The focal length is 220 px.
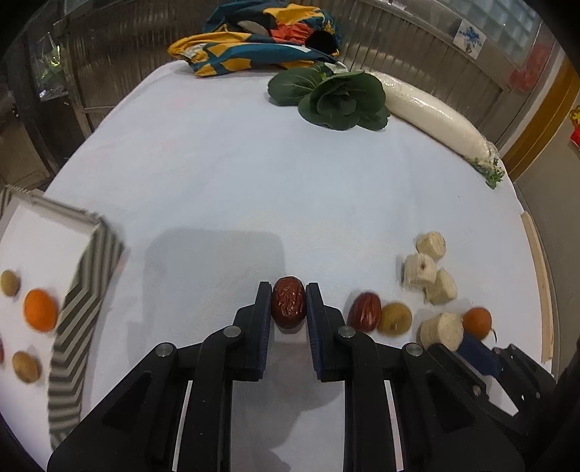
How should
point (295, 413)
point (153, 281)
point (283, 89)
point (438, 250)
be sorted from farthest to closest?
point (283, 89), point (438, 250), point (153, 281), point (295, 413)

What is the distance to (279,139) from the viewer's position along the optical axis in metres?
0.212

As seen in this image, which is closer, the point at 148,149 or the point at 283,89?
the point at 148,149

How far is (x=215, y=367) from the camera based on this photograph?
0.061 m

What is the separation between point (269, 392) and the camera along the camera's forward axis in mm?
106

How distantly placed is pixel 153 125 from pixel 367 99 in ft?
0.884

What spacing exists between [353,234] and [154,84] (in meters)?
0.388

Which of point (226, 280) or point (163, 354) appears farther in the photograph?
point (226, 280)

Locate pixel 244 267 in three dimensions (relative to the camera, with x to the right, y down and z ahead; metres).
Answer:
(-0.027, 0.019, 0.142)

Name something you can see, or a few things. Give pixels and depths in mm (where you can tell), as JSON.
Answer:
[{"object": "small orange", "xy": [477, 320]}, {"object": "long white radish", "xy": [435, 113], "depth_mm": 263}, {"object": "striped box", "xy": [73, 301]}, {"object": "wrinkled red date", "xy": [288, 307], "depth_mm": 112}, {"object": "green leafy vegetable", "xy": [339, 96], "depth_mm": 245}, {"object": "colourful cloth", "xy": [261, 44]}]

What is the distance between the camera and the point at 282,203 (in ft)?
0.564

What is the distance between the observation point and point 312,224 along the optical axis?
167mm

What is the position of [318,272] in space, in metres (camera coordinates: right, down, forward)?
(0.021, 0.023, 0.149)

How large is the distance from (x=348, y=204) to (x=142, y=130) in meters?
0.237

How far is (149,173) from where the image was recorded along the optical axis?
166 millimetres

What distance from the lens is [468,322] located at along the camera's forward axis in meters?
0.129

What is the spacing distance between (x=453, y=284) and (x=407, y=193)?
10.8cm

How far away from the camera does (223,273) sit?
13.7 centimetres
